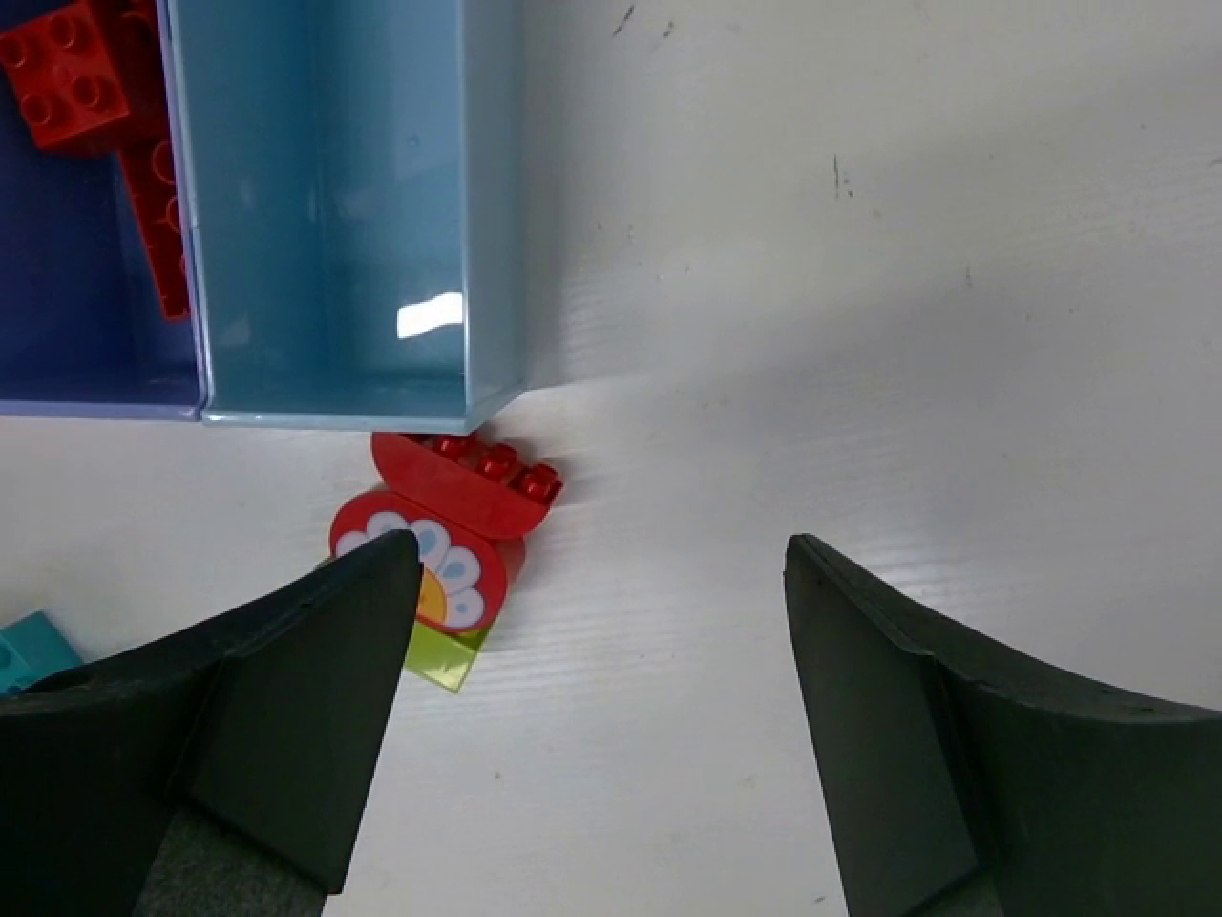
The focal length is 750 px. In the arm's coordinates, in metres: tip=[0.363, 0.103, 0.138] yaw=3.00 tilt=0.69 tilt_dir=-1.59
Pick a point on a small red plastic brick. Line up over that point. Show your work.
Small red plastic brick: at (83, 65)
Spot straight below the gripper: (646, 443)
Offset right in the picture: about -0.157 m
Offset up in the picture: about 0.114 m
Picture right, in the arm's axes = (cos(yaw), sin(yaw)) = (cos(3.00), sin(3.00)) = (-0.990, 0.141)
Picture up, in the arm's axes = (-sin(yaw), cos(yaw)) = (-0.141, -0.990)
Move = offset right * picture right + offset up * picture up = -0.157 * (-0.990, 0.141) + 0.114 * (-0.141, -0.990) = (0.139, -0.135) m
Target = tip + move = (0.363, 0.103) + (0.139, -0.135) = (0.502, -0.032) m
Length of the move = sqrt(0.139^2 + (-0.135)^2) = 0.194 m
Already lined up (within 0.02 m)? 0.194 >= 0.02, so no
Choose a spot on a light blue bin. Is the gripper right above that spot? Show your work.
Light blue bin: at (350, 128)
Spot straight below the gripper: (646, 443)
Offset right in the picture: about -0.100 m
Offset up in the picture: about 0.107 m
Picture right, in the arm's axes = (cos(yaw), sin(yaw)) = (cos(3.00), sin(3.00)) = (-0.990, 0.141)
Picture up, in the arm's axes = (-sin(yaw), cos(yaw)) = (-0.141, -0.990)
Move = offset right * picture right + offset up * picture up = -0.100 * (-0.990, 0.141) + 0.107 * (-0.141, -0.990) = (0.084, -0.120) m
Target = tip + move = (0.363, 0.103) + (0.084, -0.120) = (0.447, -0.017) m
Length of the move = sqrt(0.084^2 + (-0.120)^2) = 0.146 m
Lined up (within 0.02 m)? 0.146 >= 0.02, so no
